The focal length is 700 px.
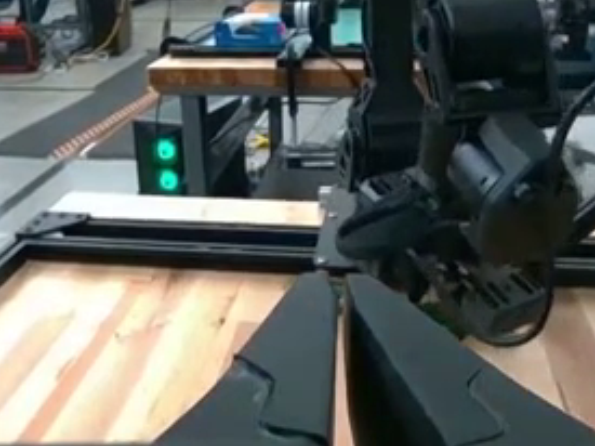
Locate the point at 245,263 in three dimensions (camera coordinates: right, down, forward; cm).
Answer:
(-5.2, 3.9, 70.7)

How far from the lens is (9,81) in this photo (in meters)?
5.07

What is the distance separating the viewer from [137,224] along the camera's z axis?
77.2 centimetres

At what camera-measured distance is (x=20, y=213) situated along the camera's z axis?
2932mm

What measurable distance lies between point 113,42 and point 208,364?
5254 millimetres

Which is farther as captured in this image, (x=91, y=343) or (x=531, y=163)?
(x=91, y=343)

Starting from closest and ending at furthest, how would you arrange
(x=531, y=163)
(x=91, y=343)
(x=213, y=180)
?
(x=531, y=163) → (x=91, y=343) → (x=213, y=180)

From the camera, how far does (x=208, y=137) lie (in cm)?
203.7

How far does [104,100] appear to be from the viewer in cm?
449.2

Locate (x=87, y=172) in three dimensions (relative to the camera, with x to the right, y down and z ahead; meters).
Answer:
(-1.014, -0.248, 3.366)

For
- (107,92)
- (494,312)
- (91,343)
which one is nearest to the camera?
(494,312)

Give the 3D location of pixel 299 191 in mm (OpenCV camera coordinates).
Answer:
(7, -109, 2399)

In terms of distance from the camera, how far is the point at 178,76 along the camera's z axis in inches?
67.52

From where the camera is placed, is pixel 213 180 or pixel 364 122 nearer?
pixel 364 122

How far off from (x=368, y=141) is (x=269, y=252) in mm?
160

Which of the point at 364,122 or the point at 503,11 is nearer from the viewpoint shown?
the point at 503,11

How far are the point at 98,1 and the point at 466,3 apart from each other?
5.37 metres

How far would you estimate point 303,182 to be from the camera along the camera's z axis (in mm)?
2459

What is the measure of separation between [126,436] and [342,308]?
438 mm

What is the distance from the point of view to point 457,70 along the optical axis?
0.43m

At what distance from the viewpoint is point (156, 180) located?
2.51 m

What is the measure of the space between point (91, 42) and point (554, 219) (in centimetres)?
546.6

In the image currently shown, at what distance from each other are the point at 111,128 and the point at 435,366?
4.08m
